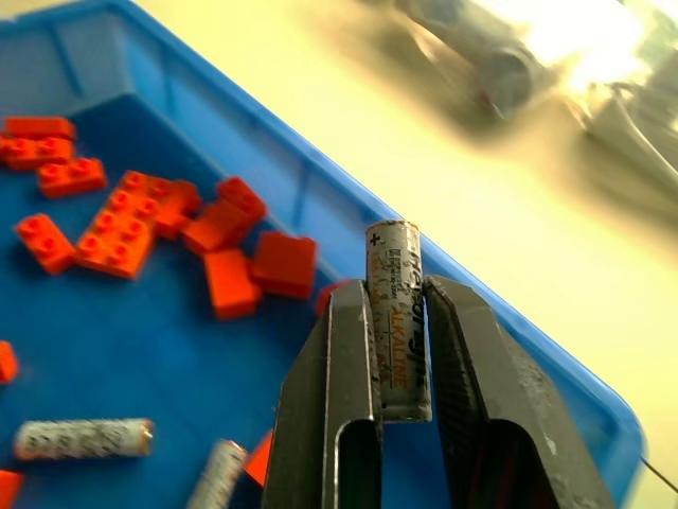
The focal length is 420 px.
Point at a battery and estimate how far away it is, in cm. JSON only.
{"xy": [394, 244], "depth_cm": 10.1}
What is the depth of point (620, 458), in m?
0.138
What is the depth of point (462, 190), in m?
0.296
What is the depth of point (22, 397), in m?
0.173
